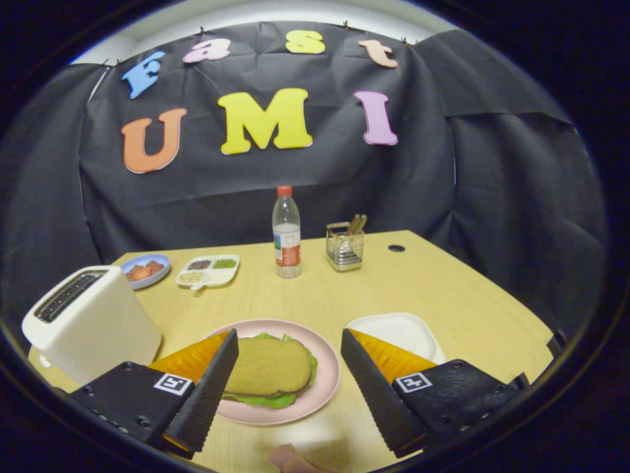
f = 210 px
When the spot at (247,336) and the spot at (336,313) are compared by camera distance, the farther is the spot at (336,313).
The range from the camera to the spot at (166,206) is 689 millimeters.
In camera coordinates, the spot at (355,320) has a depth of 332 millimeters.
The nearer to the camera, of the spot at (441,199) and the spot at (273,172), is the spot at (273,172).
The spot at (322,376) sits 211 millimeters from the camera.
